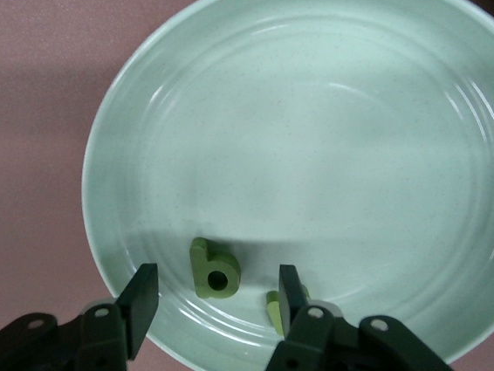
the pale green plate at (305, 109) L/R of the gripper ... right
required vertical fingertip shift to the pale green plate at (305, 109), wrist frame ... 3 inches up
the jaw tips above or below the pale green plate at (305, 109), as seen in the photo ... below
